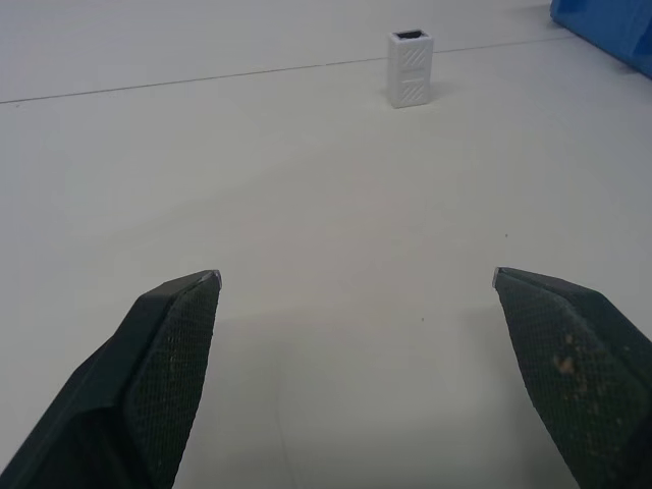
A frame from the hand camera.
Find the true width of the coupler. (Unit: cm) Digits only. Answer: 2.4
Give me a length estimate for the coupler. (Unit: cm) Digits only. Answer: 3.8
